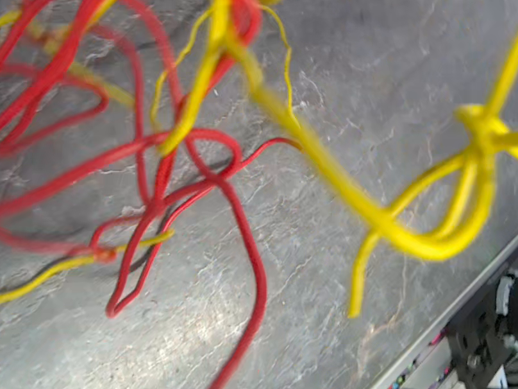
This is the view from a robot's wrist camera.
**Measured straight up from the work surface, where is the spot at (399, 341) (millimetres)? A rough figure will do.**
0

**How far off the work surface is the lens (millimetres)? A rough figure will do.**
220

